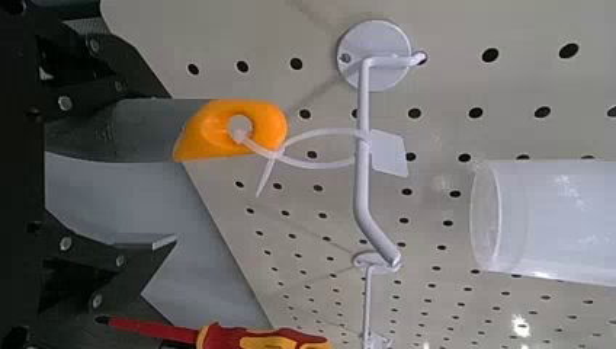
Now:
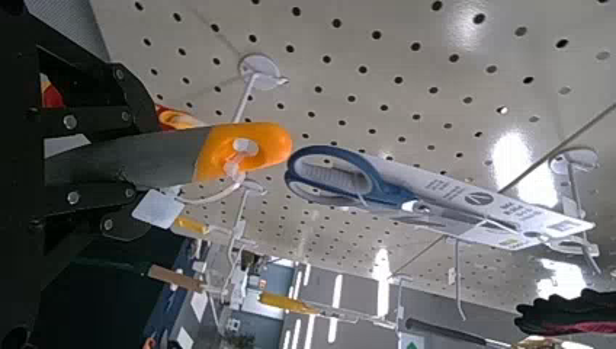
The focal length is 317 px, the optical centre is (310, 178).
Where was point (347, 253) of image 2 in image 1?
out of view
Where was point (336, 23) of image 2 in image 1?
[446, 222]
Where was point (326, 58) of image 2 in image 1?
[440, 247]
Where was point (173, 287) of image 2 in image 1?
out of view
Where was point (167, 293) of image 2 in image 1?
out of view
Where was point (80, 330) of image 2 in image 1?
out of view
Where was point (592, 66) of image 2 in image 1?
out of view
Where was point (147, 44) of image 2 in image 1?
[267, 253]
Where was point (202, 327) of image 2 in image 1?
out of view
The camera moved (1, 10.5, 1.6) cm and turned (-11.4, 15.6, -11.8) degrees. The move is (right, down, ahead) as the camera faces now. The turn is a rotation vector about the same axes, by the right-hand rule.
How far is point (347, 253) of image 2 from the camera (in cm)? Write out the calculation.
Same point in image 1: out of view, so can't triangulate
Depth by eye ≈ 51.5 cm
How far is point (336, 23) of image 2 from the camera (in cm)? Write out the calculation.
Same point in image 1: (446, 222)
Lens distortion: small
Corrected for the turn = (446, 222) rotated by (11.4, -15.6, 11.8) degrees = (347, 174)
Shift in y = 174 − 23 = 151 px
Pixels from centre = 174 − 178 = -4 px
Depth = (focal length × move down − pixels from centre × move ahead) ÷ shift = (317 × 10.5 − (-4) × 1.6) ÷ 151 = (3328.5 − (-6.4)) ÷ 151 = 3334.9 ÷ 151 = 22.1 cm
